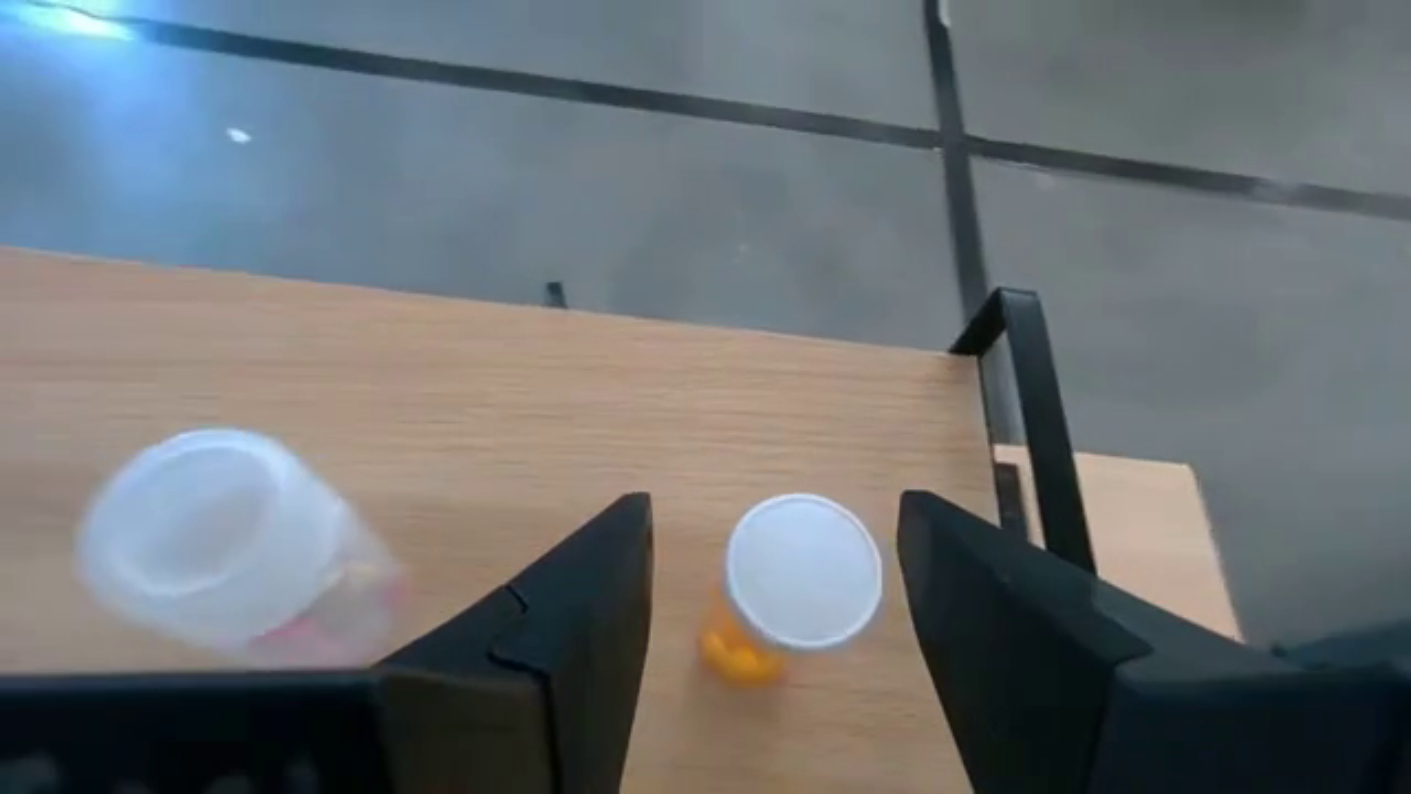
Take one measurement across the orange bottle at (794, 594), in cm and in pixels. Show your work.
True size ≈ 2.4 cm
Opposite edges: (723, 572), (870, 619)
Size in pixels = √((870 - 723)² + (619 - 572)²) = 154 px
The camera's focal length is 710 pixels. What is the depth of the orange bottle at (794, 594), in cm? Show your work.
Depth = focal length · true size / size in pixels = 710 · 2.4 / 154 = 11.1 cm
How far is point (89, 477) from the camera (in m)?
0.172
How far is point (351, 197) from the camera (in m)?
1.315
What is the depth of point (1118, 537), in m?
0.351
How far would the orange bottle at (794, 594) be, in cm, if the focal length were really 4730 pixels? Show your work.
Depth = focal length · true size / size in pixels = 4730 · 2.4 / 154 = 73.7 cm
